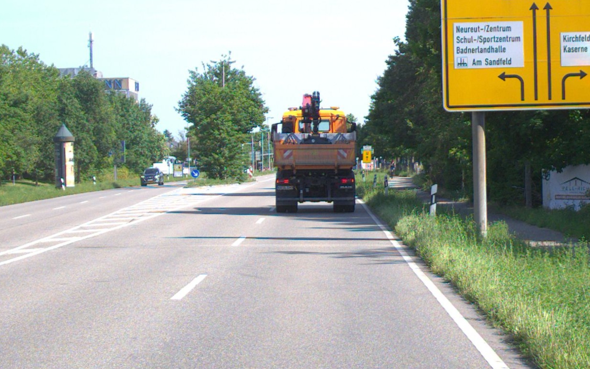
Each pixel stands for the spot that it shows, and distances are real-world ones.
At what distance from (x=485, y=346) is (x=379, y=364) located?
153 centimetres

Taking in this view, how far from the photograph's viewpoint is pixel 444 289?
19.4 metres

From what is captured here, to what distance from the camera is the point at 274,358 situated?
41.6ft

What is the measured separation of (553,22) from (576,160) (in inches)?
664

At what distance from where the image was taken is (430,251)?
2712 centimetres

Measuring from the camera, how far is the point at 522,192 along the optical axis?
51001 mm

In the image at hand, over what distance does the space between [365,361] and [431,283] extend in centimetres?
781

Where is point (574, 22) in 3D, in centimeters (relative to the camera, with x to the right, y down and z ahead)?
(535, -308, 3148)

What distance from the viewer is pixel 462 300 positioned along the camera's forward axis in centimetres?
1807

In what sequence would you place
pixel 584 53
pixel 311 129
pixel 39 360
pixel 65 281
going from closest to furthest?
1. pixel 39 360
2. pixel 65 281
3. pixel 584 53
4. pixel 311 129

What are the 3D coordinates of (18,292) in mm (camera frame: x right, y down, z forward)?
(-3219, 1245, 19328)

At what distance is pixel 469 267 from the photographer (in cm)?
2074

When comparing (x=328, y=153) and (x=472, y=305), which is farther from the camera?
(x=328, y=153)

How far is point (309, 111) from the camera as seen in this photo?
55313 mm

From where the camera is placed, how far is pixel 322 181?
166 feet

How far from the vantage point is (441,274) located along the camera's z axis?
72.8 ft

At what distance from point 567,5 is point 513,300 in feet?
55.5

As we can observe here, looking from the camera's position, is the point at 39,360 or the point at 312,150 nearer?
the point at 39,360

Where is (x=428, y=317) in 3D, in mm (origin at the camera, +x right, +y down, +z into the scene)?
(1295, 1280, 16010)

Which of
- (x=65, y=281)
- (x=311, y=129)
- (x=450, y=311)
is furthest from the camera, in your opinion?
(x=311, y=129)

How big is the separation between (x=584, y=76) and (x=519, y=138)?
18889 millimetres

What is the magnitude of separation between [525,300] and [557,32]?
16.9 m

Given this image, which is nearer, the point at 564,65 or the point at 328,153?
the point at 564,65
